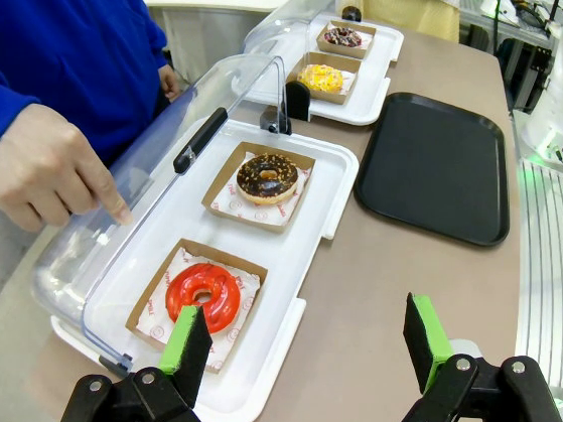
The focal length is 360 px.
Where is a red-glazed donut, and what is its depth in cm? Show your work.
Position in the image: (202, 278)
Edges: (169, 285), (239, 307)
Size in pixels = √((239 − 169)² + (307 − 285)²) = 73 px
Actual size ≈ 9.0 cm
Distance = focal length × actual size ÷ size in pixels = 360 × 9.0 ÷ 73 = 44.4 cm
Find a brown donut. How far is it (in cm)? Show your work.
Position in the image: (268, 177)
Edges: (237, 178), (297, 178)
Size in pixels = 297 − 237 = 60 px
Actual size ≈ 9.2 cm
Distance = focal length × actual size ÷ size in pixels = 360 × 9.2 ÷ 60 = 55.2 cm
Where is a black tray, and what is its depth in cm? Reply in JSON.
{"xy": [433, 165], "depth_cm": 60.7}
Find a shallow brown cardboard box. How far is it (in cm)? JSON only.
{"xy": [303, 162], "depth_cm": 58.0}
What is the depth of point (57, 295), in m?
0.270
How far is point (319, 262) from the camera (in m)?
0.494
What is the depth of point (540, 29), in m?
1.104
